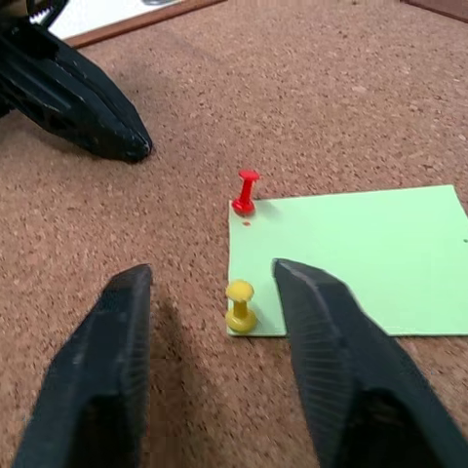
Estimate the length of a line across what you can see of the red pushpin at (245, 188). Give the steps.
Real span ≈ 1.5 cm
Edges: (242, 215), (248, 170)
Span in the image = √((248 − 242)² + (215 − 170)²) = 45 px
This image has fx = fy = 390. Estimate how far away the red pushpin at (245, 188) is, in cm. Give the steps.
Distance from the camera = focal length × real span ÷ span in the image = 390 × 1.5 ÷ 45 = 13.0 cm
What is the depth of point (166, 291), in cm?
11.3
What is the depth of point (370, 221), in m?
0.119
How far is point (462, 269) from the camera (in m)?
0.104
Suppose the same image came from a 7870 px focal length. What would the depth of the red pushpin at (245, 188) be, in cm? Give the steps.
Distance from the camera = focal length × real span ÷ span in the image = 7870 × 1.5 ÷ 45 = 262.3 cm
